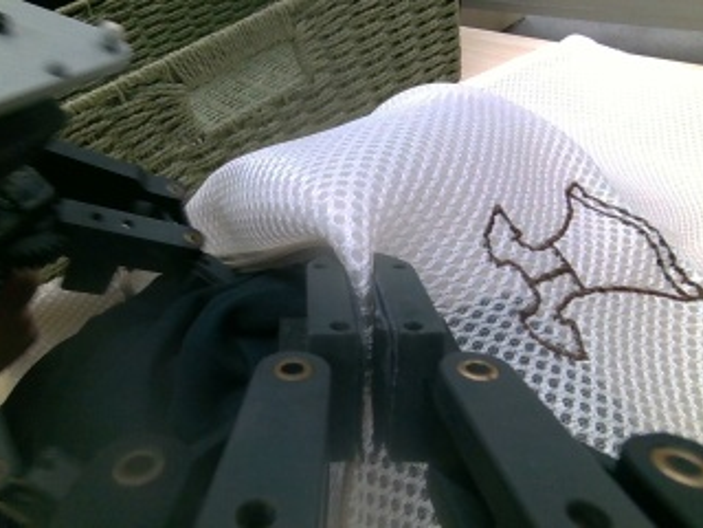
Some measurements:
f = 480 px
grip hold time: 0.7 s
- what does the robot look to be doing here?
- It looks to be handling a white mesh laundry bag with dark fabric at its opening, probably loading or unloading clothes.
- How far off is point (x=150, y=84) from whoever took this picture (cm)?
- 26.0 centimetres
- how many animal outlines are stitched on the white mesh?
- There is one animal outline stitched on it.
- Quick one: the spot at (x=365, y=207) nearer the lens than point (x=451, y=40)? Reply YES or NO.
- YES
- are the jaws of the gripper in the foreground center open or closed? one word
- Closed
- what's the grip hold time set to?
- The grip hold time is 0.7 s.
